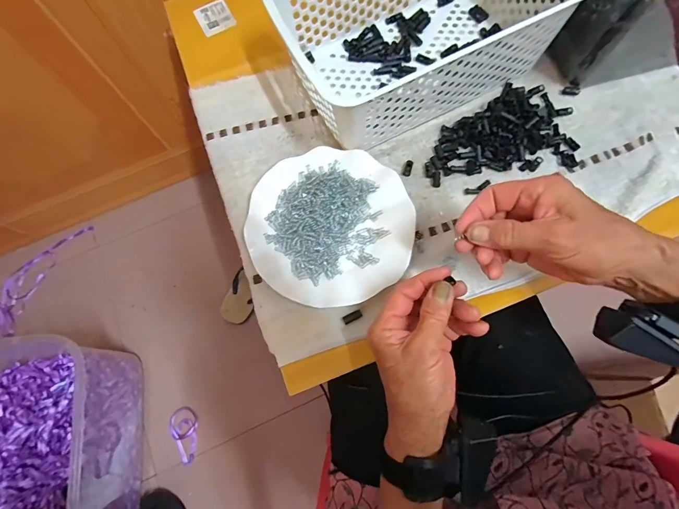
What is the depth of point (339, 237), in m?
0.38
